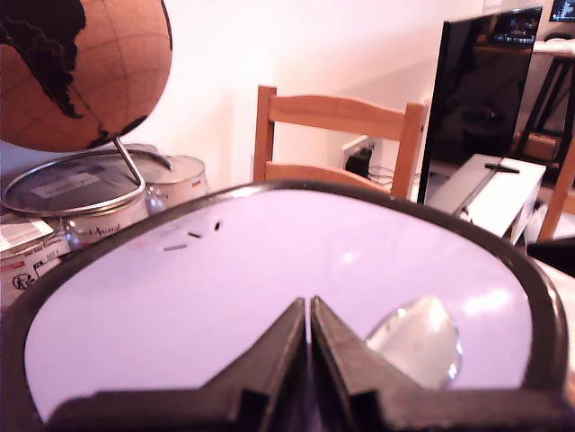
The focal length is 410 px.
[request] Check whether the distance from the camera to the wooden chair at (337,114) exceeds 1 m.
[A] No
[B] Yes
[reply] A
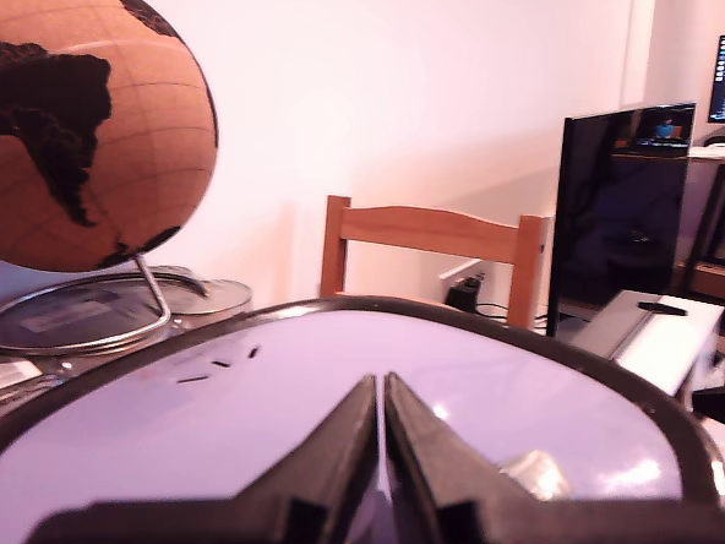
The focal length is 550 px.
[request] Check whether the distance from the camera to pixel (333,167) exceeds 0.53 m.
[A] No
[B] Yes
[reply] B
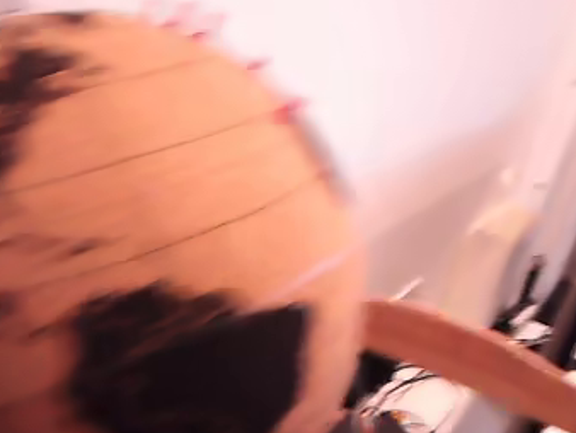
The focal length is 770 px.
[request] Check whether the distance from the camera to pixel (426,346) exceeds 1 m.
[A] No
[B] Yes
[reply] A
